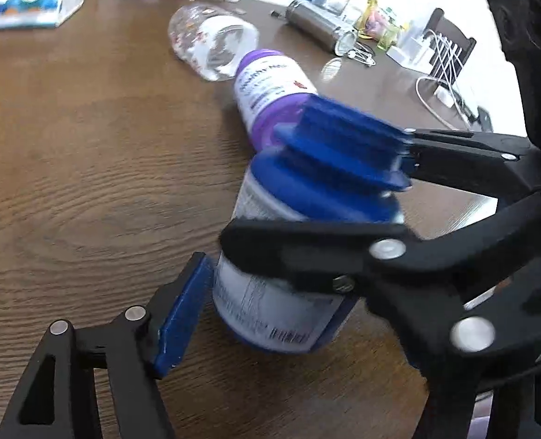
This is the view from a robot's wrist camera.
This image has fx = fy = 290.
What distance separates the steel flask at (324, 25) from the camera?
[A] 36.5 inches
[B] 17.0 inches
B
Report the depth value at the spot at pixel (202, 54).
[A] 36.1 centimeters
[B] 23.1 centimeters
B
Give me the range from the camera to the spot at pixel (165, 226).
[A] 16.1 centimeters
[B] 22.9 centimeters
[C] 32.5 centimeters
A
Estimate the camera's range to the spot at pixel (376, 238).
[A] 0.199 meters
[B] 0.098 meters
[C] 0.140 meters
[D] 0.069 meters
D
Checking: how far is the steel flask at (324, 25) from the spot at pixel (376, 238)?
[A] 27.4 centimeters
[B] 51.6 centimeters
B
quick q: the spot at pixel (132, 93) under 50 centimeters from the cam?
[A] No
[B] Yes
B
